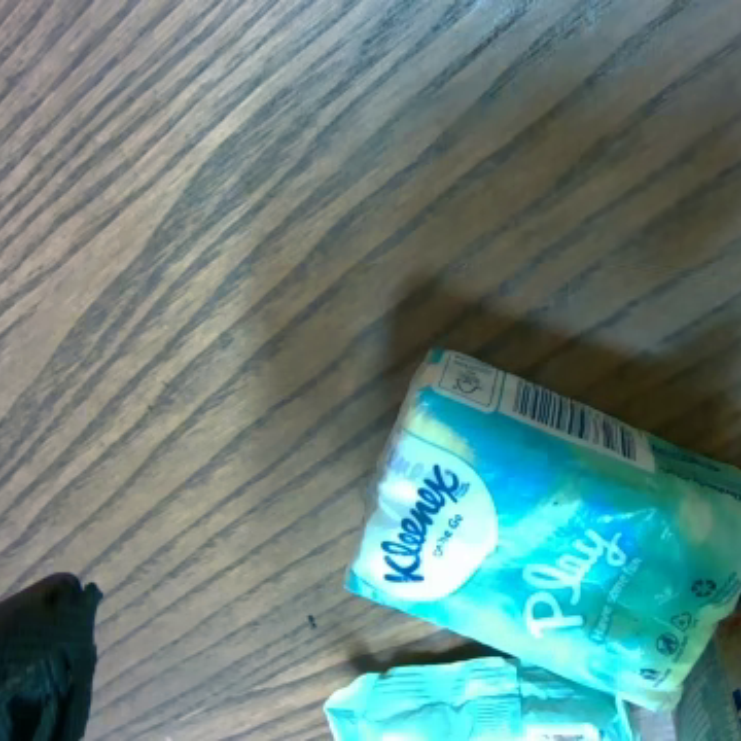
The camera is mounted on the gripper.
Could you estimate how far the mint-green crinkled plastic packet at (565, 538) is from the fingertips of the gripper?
4.0 cm
